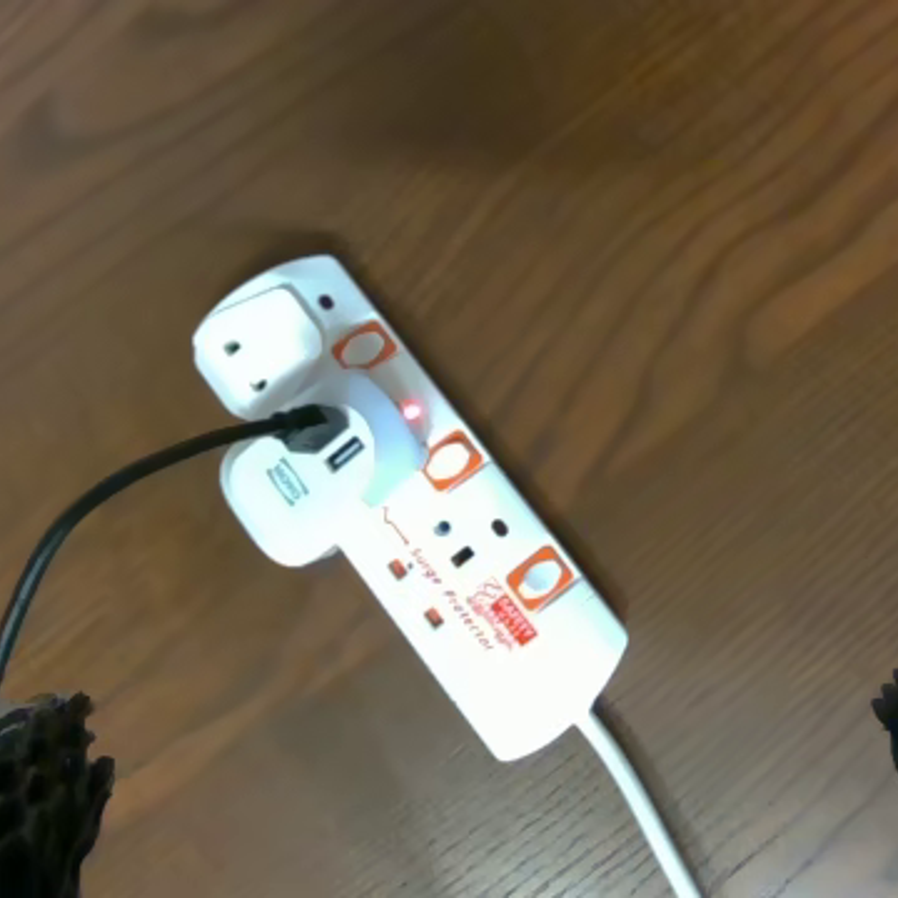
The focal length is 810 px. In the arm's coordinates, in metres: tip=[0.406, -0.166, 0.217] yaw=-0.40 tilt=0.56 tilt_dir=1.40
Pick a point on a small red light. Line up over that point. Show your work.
Small red light: at (412, 407)
Spot straight below the gripper: (544, 604)
Gap right in the picture: about -0.049 m
Gap up in the picture: about 0.073 m
Picture right, in the arm's axes = (cos(yaw), sin(yaw)) = (cos(-0.40), sin(-0.40)) = (0.921, -0.389)
Picture up, in the arm's axes = (-sin(yaw), cos(yaw)) = (0.389, 0.921)
Move = gap right * picture right + gap up * picture up = -0.049 * (0.921, -0.389) + 0.073 * (0.389, 0.921) = (-0.017, 0.086) m
Goal = tip + move = (0.406, -0.166) + (-0.017, 0.086) = (0.389, -0.080) m
Length of the move = sqrt((-0.017)^2 + 0.086^2) = 0.088 m
Lined up before the move (within 0.02 m)? 0.088 >= 0.02, so no
